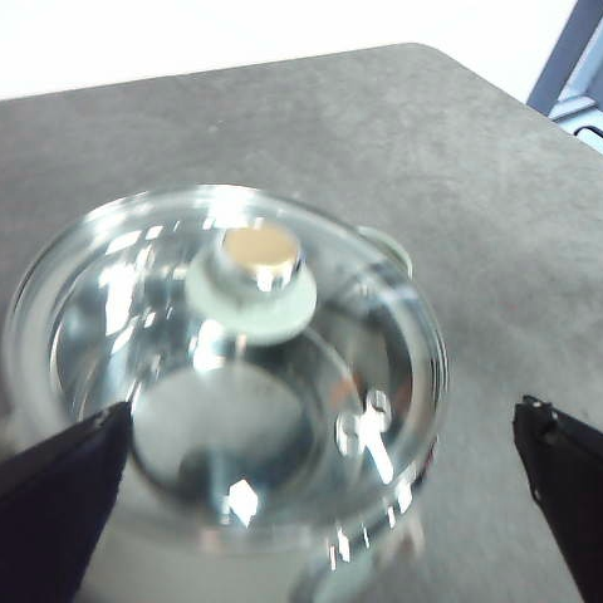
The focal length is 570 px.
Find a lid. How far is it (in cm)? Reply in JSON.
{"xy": [282, 402], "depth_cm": 44.9}
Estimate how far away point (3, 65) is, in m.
0.64
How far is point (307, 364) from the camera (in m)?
0.44
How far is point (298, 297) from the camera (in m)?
0.31
